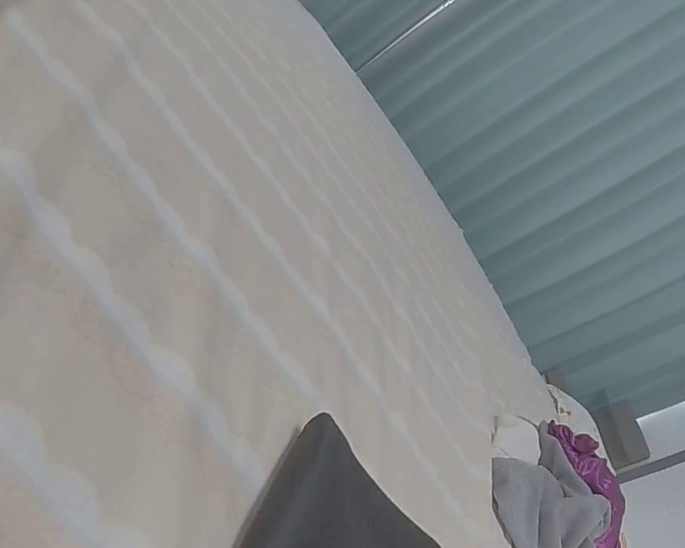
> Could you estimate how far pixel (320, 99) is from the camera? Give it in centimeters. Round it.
Approx. 71 cm
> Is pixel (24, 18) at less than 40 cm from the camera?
Yes
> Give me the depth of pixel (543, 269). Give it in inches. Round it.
Approx. 64 in
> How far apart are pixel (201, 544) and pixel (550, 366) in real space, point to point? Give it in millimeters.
Approx. 1862 mm
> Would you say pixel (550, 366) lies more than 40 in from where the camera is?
Yes
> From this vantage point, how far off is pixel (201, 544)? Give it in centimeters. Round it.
Approx. 15 cm
